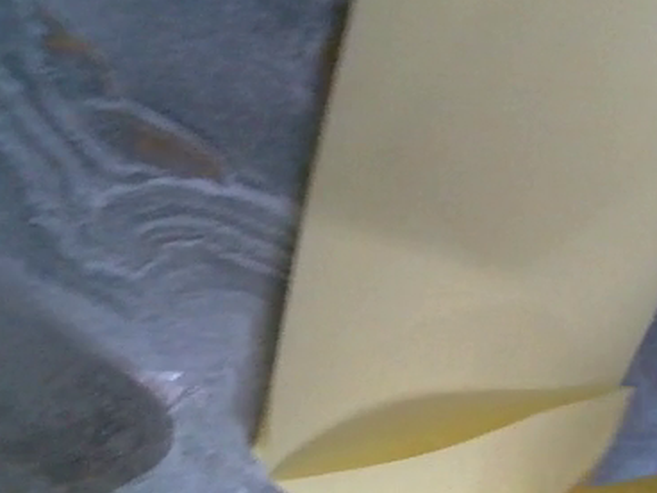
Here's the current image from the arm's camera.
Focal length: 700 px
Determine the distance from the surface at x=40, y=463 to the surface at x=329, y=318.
0.041 m
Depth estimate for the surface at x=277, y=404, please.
0.105 m
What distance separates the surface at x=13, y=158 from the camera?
0.073 m
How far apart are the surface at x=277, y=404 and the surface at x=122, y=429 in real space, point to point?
0.022 m
